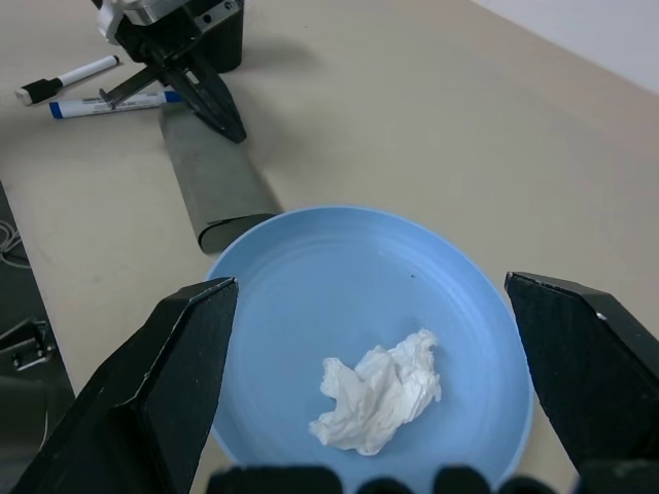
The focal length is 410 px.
[request] camera to the spot at pixel <45, 402> distance pls
(Unit: cm)
[reply] 38.5 cm
[request] Distance, the spot at pixel <418, 408> to the spot at pixel <45, 402>? (Unit: cm)
[reply] 37.3 cm
[request] Am I right that the spot at pixel <431, 293> is closer to the camera than the spot at pixel <430, 364>, or not? Return a boolean.
[reply] false
[request] depth of the spot at pixel <119, 209>
(Unit: cm)
[reply] 29.9 cm
[request] How do the spot at pixel <418, 408> and the spot at pixel <346, 302> compare, which is closer to the camera?
[reply] the spot at pixel <418, 408>
[request] Calculate the distance from the spot at pixel <430, 364> to the spot at pixel <119, 209>. (Unit: cm)
[reply] 24.2 cm
